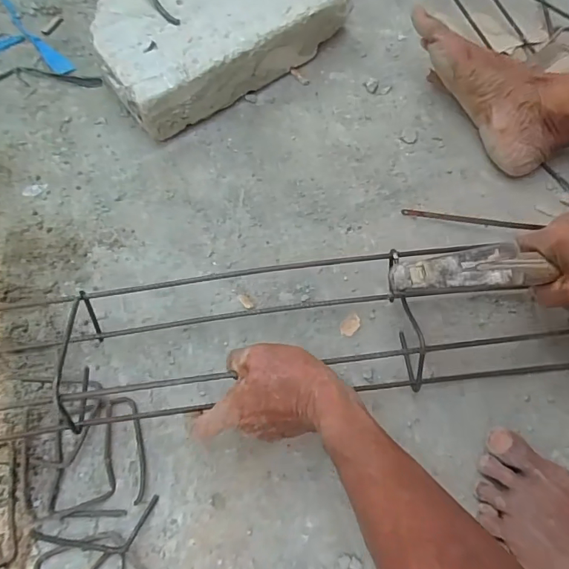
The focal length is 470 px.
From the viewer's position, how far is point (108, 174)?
57.5 centimetres

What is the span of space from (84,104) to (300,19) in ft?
0.990

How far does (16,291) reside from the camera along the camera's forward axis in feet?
1.727

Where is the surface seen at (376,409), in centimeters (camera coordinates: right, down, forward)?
(9.1, 12.1, 47.1)

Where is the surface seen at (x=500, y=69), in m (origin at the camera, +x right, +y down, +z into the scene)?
(0.243, -0.242, 0.493)

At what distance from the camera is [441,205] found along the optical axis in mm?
538

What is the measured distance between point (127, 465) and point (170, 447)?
0.041m

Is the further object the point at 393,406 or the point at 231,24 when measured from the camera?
the point at 231,24

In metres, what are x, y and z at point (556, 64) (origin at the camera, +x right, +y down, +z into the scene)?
(0.357, -0.288, 0.568)

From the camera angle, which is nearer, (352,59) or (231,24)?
(231,24)

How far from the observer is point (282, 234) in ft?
1.748

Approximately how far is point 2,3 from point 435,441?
824 mm

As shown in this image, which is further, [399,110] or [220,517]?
[399,110]

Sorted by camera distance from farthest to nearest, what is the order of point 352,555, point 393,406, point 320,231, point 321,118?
point 321,118 → point 320,231 → point 393,406 → point 352,555

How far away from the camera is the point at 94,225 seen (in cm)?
55.5

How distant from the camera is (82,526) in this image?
0.453 meters

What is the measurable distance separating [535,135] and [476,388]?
0.287 meters

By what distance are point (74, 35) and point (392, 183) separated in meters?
0.495

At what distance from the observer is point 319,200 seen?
0.545 meters

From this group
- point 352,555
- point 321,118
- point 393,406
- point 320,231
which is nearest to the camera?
point 352,555

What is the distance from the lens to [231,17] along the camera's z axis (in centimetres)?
54.7

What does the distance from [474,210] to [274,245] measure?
239 millimetres

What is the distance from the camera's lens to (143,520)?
17.64 inches
